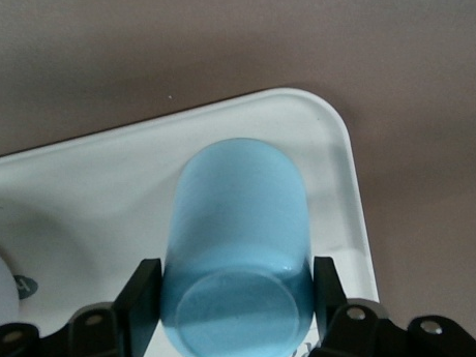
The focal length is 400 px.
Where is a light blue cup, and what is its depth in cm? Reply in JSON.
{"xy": [237, 260], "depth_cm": 13.3}
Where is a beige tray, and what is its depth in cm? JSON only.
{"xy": [63, 181], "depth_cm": 21.0}
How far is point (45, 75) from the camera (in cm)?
19.5
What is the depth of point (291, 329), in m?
0.137
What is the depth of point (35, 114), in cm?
20.1
